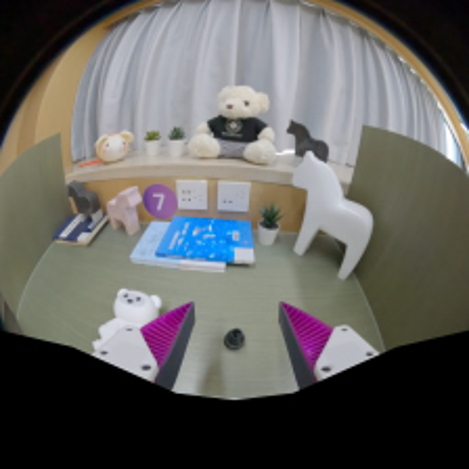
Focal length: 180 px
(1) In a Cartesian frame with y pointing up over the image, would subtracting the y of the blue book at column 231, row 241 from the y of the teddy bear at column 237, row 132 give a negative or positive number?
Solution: positive
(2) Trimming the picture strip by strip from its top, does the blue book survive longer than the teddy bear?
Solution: yes
